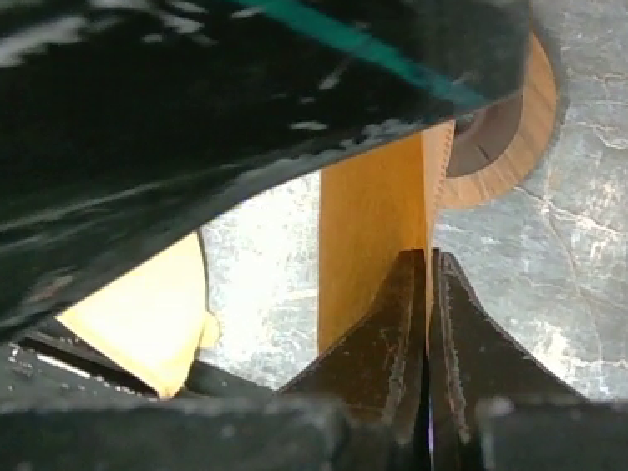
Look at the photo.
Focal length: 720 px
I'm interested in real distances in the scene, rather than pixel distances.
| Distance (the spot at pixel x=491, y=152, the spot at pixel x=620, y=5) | 90 mm. |
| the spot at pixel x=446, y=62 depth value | 65 mm. |
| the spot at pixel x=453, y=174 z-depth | 325 mm. |
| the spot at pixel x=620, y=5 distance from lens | 303 mm. |
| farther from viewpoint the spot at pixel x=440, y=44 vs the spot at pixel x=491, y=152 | The spot at pixel x=491, y=152. |
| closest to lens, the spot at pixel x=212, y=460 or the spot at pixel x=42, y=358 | The spot at pixel x=212, y=460. |
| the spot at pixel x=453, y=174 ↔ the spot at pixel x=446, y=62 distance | 266 mm. |
